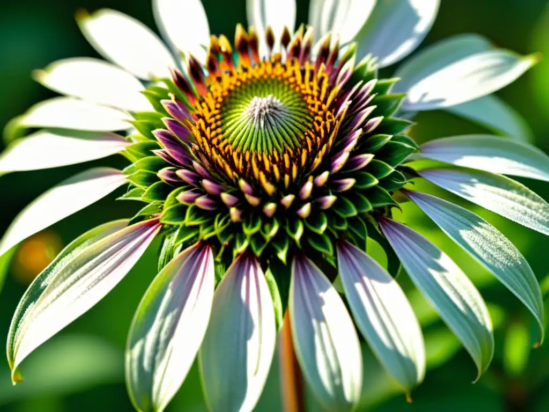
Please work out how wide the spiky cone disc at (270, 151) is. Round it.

4 centimeters

